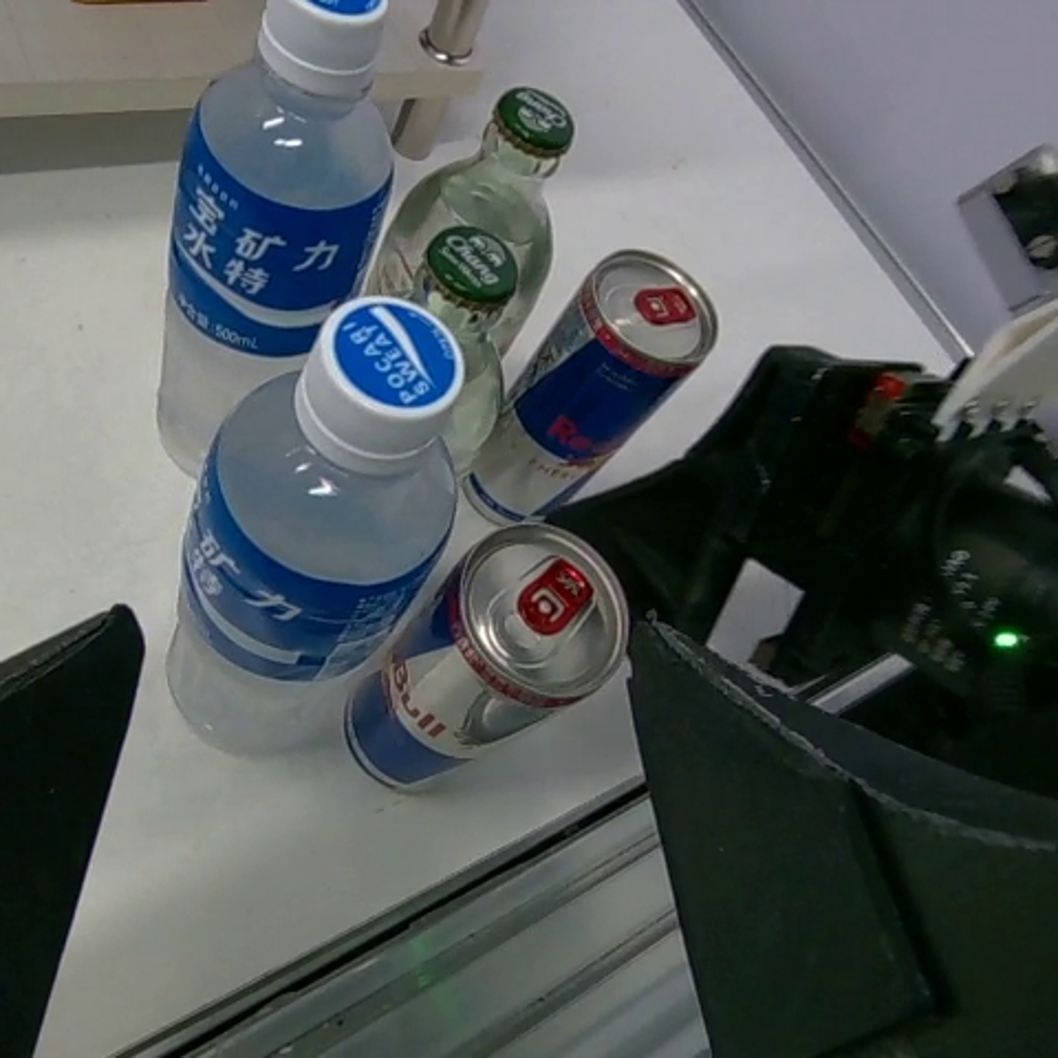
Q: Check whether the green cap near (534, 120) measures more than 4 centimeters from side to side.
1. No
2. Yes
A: 1. No
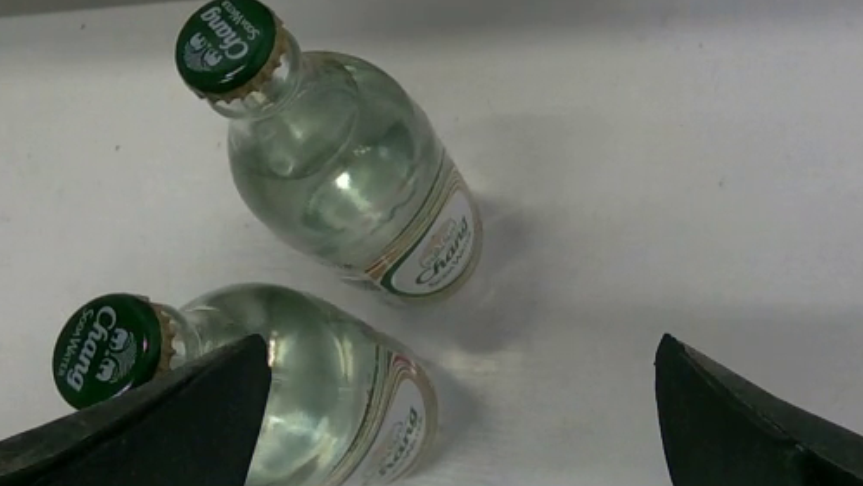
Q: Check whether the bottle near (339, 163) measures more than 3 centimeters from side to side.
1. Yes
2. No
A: 1. Yes
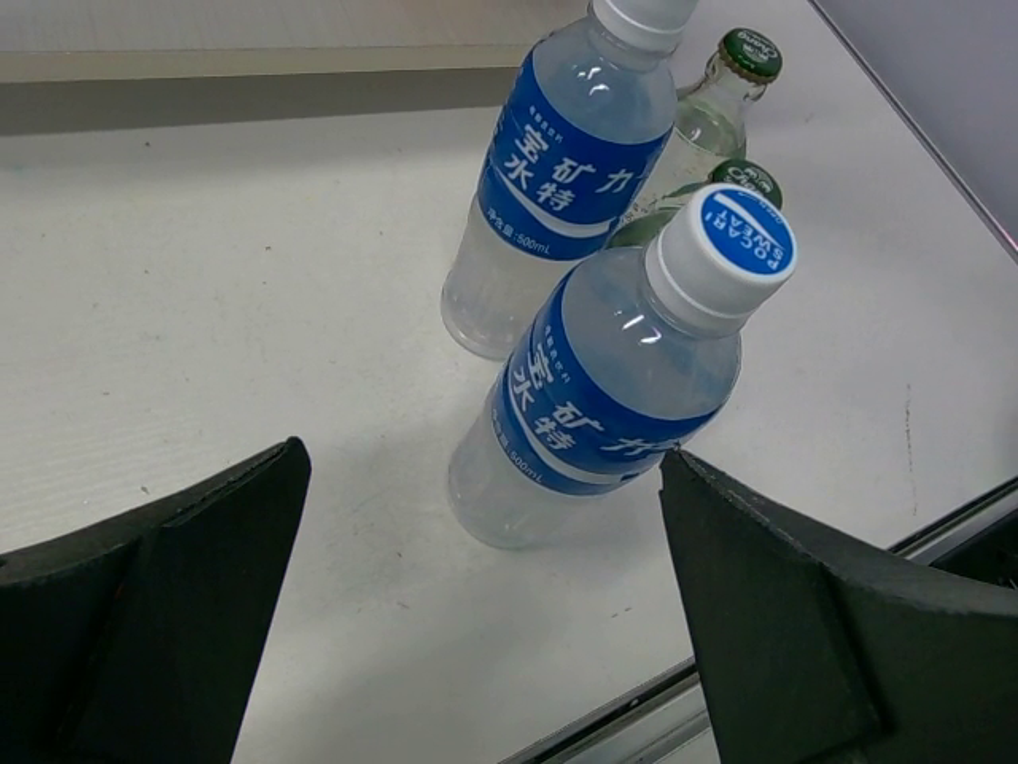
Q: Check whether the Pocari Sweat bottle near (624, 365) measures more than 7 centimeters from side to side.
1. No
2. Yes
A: 1. No
